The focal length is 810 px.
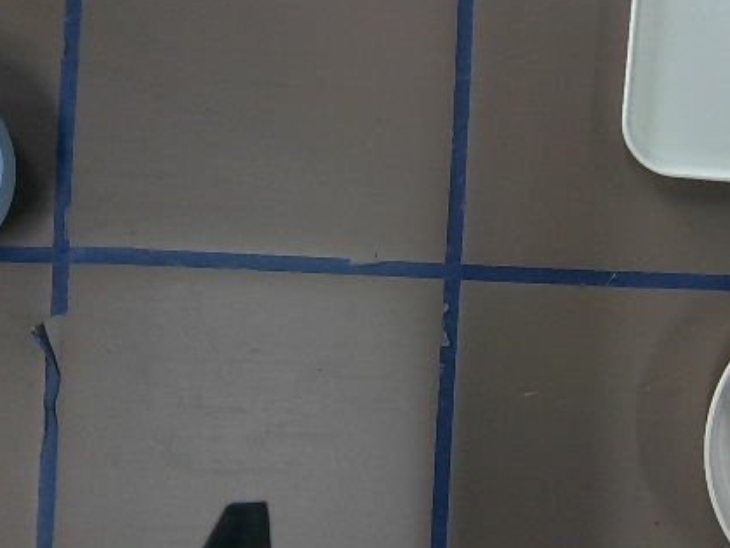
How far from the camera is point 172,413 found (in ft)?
1.680

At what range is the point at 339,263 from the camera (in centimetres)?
50.2

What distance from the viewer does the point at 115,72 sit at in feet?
1.660

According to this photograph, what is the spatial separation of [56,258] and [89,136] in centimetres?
7.7

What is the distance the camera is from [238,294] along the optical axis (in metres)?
0.506

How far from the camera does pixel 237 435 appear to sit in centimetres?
51.0

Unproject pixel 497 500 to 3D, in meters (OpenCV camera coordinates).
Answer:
(0.083, 0.140, 0.501)

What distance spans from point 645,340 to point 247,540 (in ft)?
1.324

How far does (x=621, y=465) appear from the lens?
495mm

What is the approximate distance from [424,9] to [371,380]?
0.760ft

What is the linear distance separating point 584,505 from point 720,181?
0.219 metres

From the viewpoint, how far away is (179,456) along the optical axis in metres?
0.513

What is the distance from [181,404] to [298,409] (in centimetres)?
7.1

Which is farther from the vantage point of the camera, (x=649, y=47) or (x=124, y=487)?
(x=124, y=487)

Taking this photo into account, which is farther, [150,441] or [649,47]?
[150,441]

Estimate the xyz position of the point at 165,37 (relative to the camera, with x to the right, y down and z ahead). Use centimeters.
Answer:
(-12.2, -14.5, 50.3)

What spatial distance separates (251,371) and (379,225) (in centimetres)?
11.9

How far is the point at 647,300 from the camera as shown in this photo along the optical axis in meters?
0.490

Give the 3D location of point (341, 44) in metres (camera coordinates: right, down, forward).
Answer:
(-0.014, -0.142, 0.496)

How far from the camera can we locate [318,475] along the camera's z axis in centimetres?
50.8
